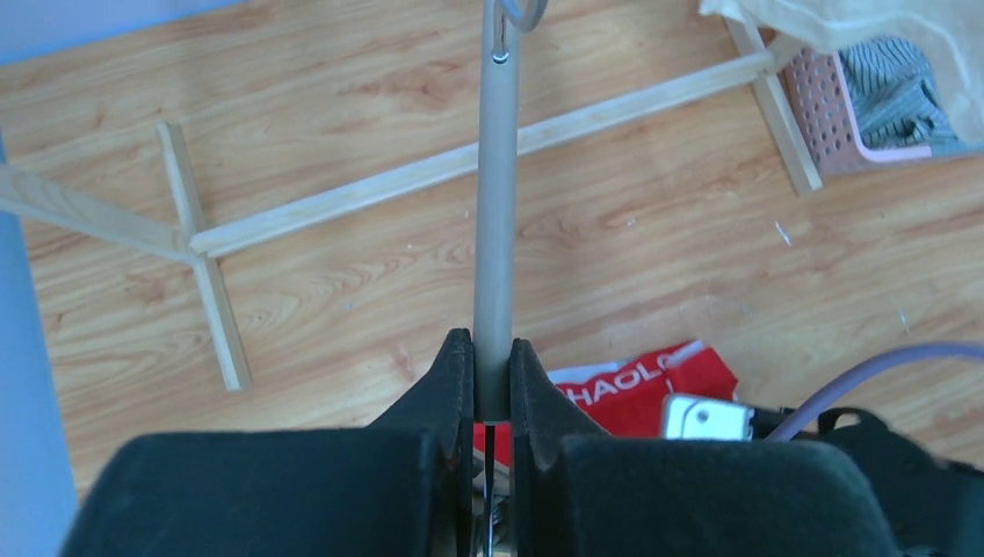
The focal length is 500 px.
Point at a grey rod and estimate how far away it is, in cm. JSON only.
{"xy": [500, 72], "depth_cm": 12.8}
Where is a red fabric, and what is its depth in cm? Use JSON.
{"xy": [620, 397], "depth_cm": 45.9}
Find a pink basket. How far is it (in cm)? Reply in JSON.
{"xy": [841, 156], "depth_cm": 45.8}
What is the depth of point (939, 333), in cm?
49.4
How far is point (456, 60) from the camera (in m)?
0.523
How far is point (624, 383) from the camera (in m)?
0.465
